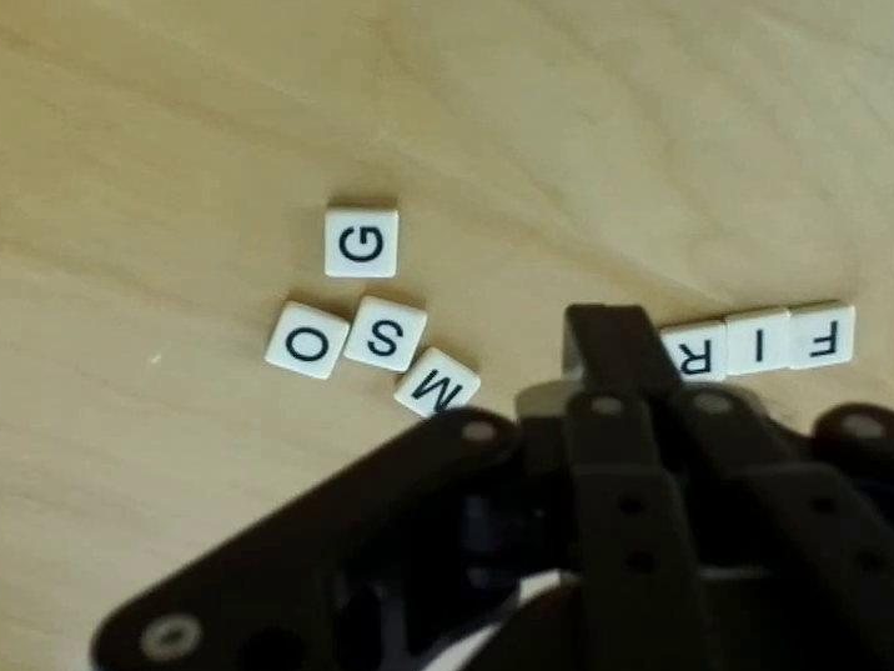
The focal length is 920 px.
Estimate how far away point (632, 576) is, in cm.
8.6
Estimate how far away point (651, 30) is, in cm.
22.5
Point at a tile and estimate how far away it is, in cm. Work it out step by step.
Pixel: (310, 331)
Edge pixels: (274, 329), (338, 353)
Size in the image = √((338 − 274)² + (353 − 329)²) = 68 px
True size ≈ 1.9 cm
Distance from the camera = focal length × true size / size in the image = 920 × 1.9 / 68 = 25.7 cm
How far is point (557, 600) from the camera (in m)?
0.093
